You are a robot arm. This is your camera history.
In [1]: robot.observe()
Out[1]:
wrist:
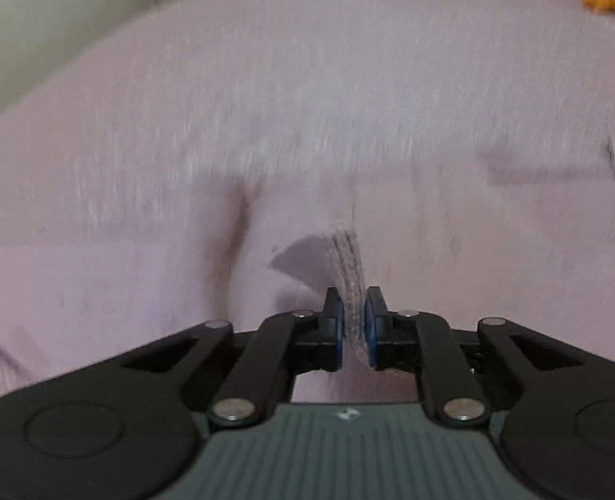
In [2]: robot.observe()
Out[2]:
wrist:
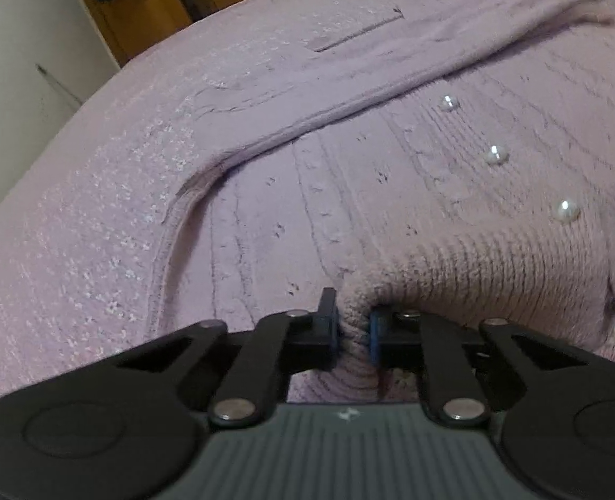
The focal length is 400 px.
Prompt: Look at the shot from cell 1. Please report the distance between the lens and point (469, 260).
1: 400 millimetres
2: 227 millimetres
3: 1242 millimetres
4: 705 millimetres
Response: 2

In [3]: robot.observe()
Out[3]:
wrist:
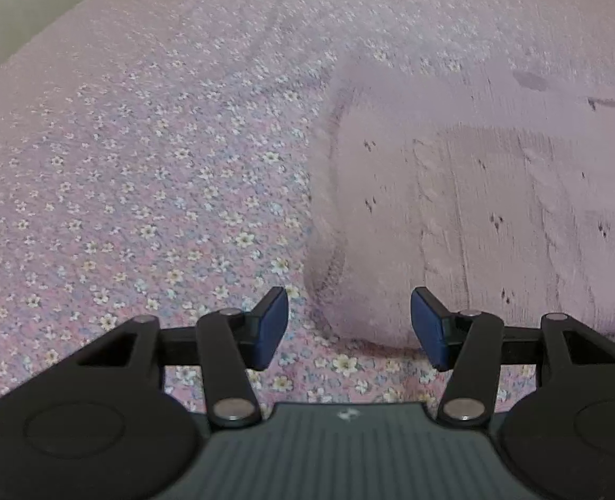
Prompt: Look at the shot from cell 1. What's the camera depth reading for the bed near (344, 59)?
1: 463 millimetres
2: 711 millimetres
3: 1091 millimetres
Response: 1

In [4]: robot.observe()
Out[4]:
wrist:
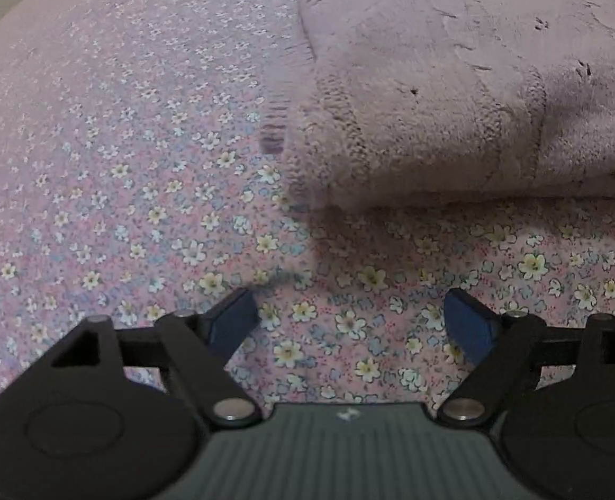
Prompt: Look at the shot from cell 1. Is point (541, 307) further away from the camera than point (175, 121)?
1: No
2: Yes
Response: 1

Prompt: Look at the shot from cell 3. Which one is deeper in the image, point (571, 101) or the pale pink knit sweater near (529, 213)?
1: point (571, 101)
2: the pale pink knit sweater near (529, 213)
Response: 1

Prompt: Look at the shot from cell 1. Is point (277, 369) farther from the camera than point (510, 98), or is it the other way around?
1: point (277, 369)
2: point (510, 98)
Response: 2

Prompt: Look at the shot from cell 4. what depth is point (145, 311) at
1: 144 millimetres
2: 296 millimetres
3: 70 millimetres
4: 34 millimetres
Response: 1

